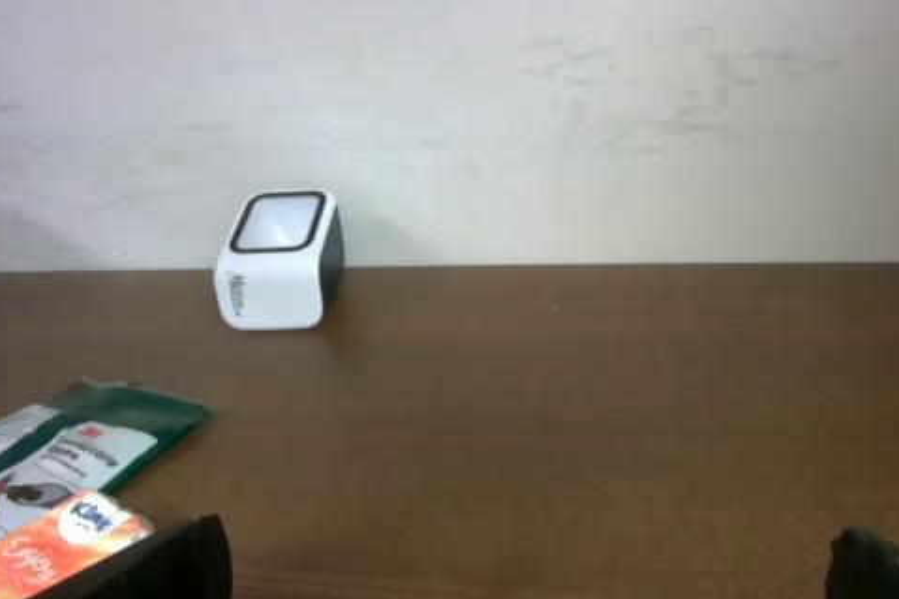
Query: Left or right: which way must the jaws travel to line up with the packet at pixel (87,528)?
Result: left
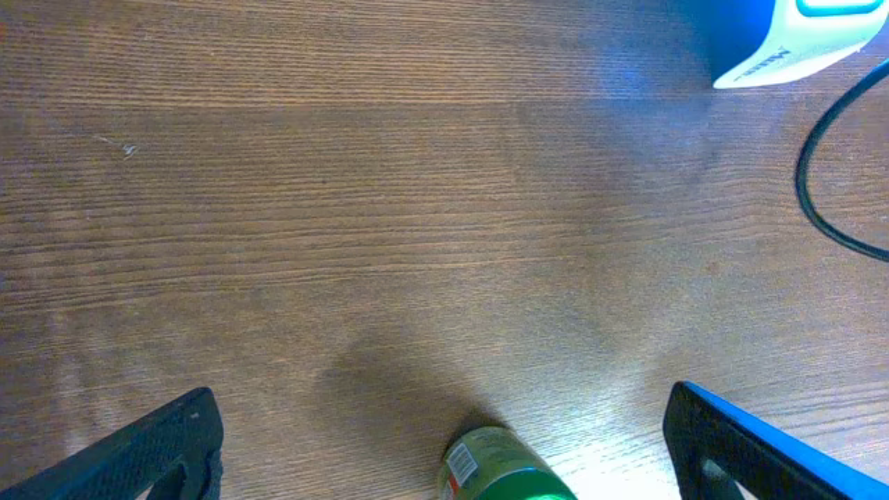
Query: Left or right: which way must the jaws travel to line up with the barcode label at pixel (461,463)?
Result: right
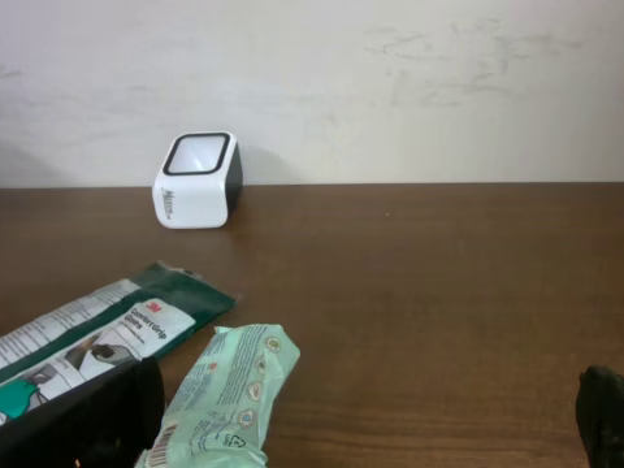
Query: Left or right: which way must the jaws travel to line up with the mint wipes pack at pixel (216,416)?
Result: left
